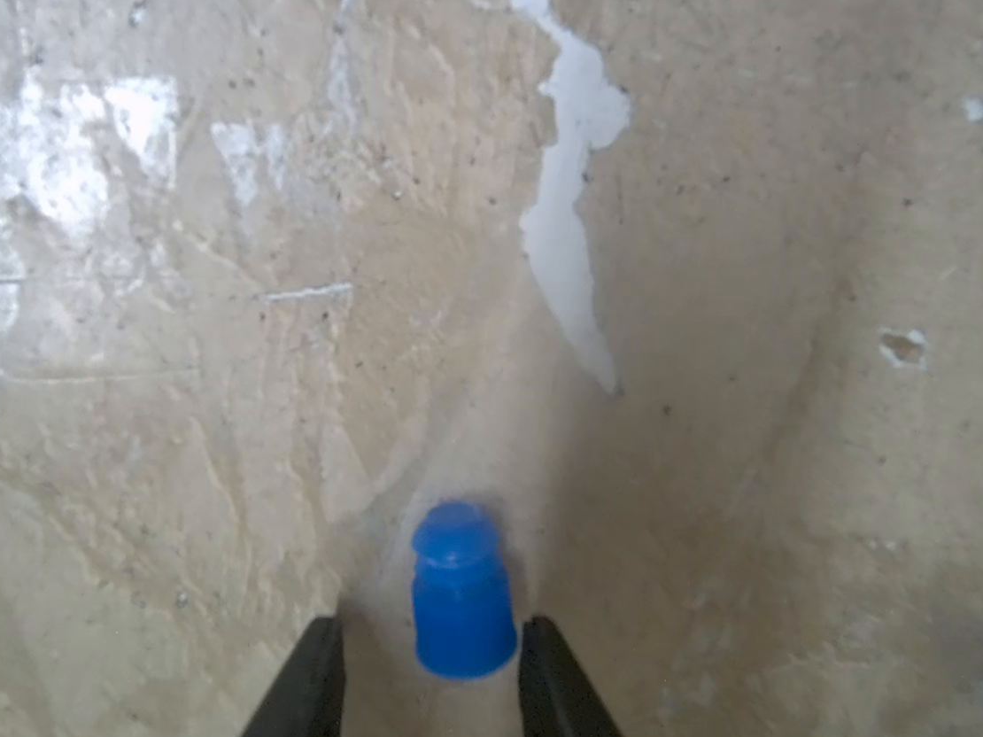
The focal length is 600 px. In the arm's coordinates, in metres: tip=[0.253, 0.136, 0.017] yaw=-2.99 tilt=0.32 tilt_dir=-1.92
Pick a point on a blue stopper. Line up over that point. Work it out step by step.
Blue stopper: pixel (464, 614)
Going straight down, the gripper lands at: (432, 655)
Error right in the picture ≈ 0.004 m
Error up in the picture ≈ 0.009 m
Picture right, in the arm's axes = (cos(yaw), sin(yaw)) = (cos(-2.99), sin(-2.99)) = (-0.989, -0.151)
Picture up, in the arm's axes = (-sin(yaw), cos(yaw)) = (0.151, -0.989)
Move = error right × picture right + error up × picture up = 0.004 × (-0.989, -0.151) + 0.009 × (0.151, -0.989) = (-0.003, -0.010) m
Target = tip + move = (0.253, 0.136) + (-0.003, -0.010) = (0.250, 0.126) m
Distance to move = √((-0.003)² + (-0.010)²) = 0.010 m
Lined up before moving (within 0.02 m)? 0.010 < 0.02, so yes
